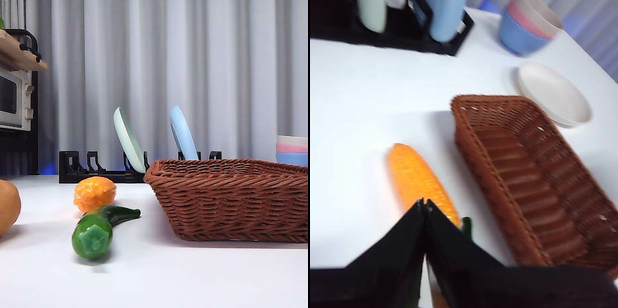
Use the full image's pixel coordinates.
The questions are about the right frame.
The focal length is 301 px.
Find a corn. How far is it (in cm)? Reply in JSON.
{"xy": [420, 183], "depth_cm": 33.4}
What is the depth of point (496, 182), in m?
0.349
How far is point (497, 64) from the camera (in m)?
0.705
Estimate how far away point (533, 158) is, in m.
0.494
